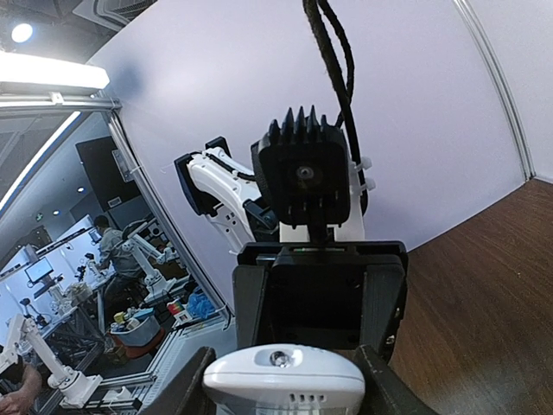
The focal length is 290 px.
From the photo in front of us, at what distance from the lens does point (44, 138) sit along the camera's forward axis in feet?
8.43

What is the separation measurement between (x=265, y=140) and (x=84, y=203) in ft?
14.57

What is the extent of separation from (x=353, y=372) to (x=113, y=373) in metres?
3.46

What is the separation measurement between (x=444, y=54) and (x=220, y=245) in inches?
31.83

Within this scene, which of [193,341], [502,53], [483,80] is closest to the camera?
[502,53]

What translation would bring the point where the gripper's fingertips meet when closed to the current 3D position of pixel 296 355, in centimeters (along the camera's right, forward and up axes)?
(0.3, -2.3, 1.6)

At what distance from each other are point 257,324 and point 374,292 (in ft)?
0.19

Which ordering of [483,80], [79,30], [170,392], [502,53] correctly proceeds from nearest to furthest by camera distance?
1. [170,392]
2. [502,53]
3. [483,80]
4. [79,30]

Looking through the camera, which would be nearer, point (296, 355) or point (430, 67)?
point (296, 355)

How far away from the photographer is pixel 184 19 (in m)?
0.64

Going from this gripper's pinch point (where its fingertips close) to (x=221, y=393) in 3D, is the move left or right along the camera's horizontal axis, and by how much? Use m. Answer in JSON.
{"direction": "left", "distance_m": 0.018}

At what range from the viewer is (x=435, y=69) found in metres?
0.63

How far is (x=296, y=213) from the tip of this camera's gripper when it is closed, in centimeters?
7.4

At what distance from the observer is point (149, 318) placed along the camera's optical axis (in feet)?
5.69

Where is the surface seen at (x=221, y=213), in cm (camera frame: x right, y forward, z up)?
(-10.1, 49.9, -1.3)

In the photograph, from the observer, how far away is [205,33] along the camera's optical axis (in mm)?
651

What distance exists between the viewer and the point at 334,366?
0.07 meters

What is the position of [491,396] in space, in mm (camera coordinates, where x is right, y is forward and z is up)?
(272, 254, -246)

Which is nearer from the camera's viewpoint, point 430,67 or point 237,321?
point 237,321

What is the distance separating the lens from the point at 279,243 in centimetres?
18.1

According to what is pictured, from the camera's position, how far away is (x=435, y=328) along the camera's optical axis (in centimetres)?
42.8

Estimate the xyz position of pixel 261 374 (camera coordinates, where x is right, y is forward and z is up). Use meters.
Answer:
(-0.005, 0.065, -0.042)

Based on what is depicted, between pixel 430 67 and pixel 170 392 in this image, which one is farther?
pixel 430 67

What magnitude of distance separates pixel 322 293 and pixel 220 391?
98 millimetres

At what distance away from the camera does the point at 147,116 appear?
71.7 centimetres

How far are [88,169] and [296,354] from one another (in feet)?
2.82

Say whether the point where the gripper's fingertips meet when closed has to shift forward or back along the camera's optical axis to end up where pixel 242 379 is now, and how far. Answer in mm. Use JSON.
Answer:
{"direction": "back", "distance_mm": 28}
